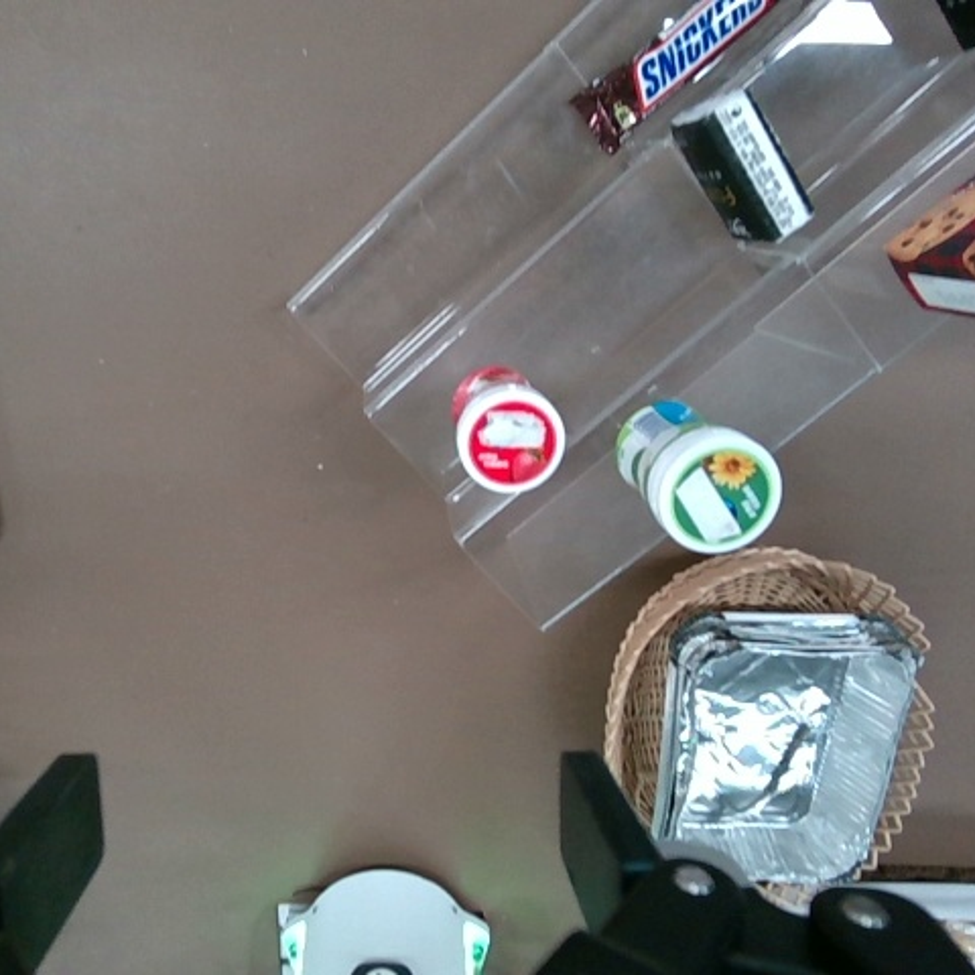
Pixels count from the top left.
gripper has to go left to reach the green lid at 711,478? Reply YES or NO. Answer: NO
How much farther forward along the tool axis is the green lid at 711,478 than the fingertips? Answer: roughly 0.192 meters
